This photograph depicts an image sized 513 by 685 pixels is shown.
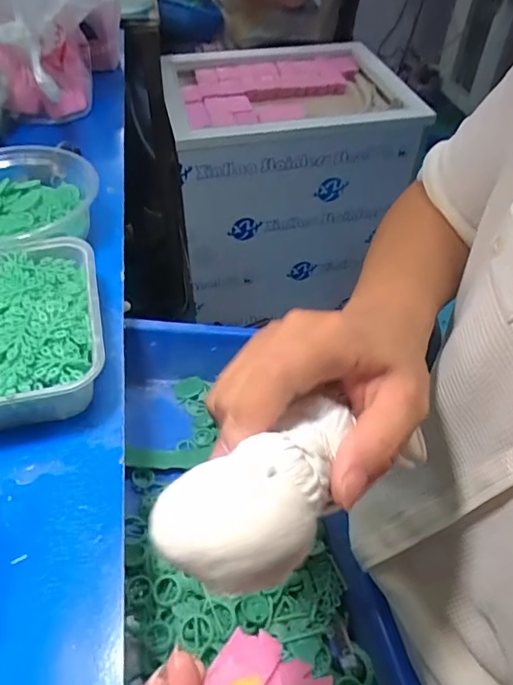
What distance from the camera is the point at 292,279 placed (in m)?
1.22

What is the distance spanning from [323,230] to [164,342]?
723mm

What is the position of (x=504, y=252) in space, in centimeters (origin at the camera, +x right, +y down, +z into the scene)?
(12.5, -4.5, 25.8)

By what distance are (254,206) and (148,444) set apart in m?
0.68

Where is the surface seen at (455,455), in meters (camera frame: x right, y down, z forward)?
(0.114, 0.065, 0.293)

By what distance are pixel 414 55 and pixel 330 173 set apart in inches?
61.98

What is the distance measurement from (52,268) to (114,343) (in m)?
0.07

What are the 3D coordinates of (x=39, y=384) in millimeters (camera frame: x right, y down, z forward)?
(-128, 25, 302)

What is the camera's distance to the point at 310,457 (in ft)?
0.61

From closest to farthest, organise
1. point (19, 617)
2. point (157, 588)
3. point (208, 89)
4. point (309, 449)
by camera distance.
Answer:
1. point (309, 449)
2. point (19, 617)
3. point (157, 588)
4. point (208, 89)

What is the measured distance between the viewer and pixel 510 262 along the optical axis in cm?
25.4

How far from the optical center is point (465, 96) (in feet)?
6.86

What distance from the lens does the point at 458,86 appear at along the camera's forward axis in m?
2.13

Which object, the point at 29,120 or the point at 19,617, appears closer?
the point at 19,617

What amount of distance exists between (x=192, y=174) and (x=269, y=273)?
1.061 ft

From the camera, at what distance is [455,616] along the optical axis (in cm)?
31.3

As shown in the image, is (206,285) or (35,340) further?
(206,285)

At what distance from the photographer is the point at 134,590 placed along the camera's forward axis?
0.39 metres

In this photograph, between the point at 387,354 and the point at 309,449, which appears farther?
the point at 387,354

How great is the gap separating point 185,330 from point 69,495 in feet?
0.75

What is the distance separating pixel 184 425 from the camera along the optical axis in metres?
0.51

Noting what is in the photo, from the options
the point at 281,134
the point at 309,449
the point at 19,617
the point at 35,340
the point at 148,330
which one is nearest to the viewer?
the point at 309,449

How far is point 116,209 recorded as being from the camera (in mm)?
494
